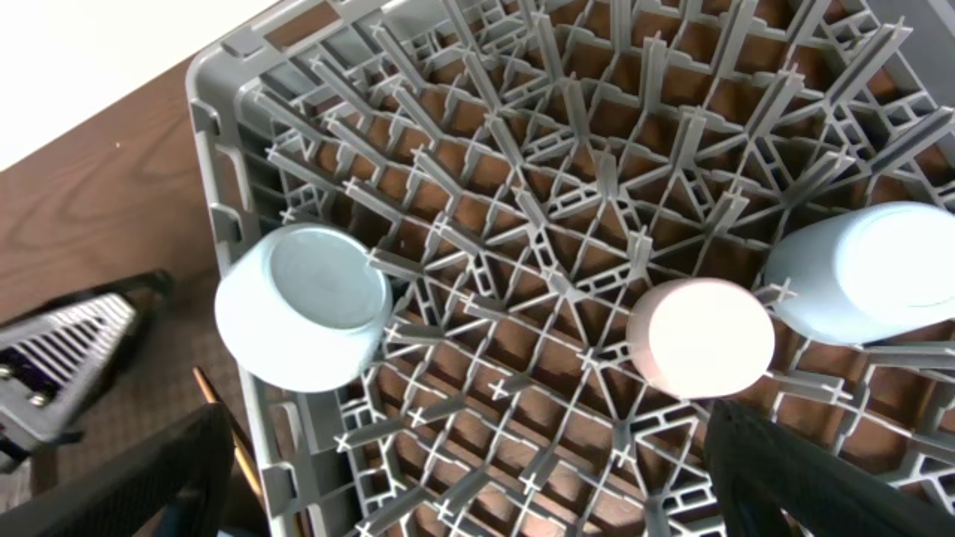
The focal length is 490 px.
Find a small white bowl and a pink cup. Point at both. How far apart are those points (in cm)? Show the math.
Small white bowl: at (302, 305), depth ≈ 28.8 cm
Pink cup: at (702, 336), depth ≈ 23.7 cm
Offset across the image ≈ 21.5 cm
Depth offset = 28.8 − 23.7 = 5.1 cm
Total distance = √(offset across the image² + depth offset²) = √(21.5² + 5.1²) = 22.1 cm
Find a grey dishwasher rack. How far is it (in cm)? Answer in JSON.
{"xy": [211, 149], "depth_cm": 37.0}
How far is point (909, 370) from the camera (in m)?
0.293
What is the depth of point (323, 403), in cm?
37.1
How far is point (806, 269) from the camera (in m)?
0.249
